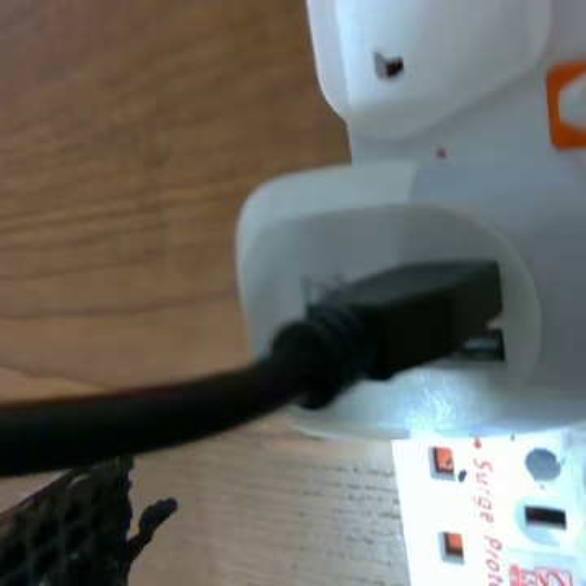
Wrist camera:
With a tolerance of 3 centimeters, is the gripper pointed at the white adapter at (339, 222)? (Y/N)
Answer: N
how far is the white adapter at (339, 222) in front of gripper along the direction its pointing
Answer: About 0.007 meters.
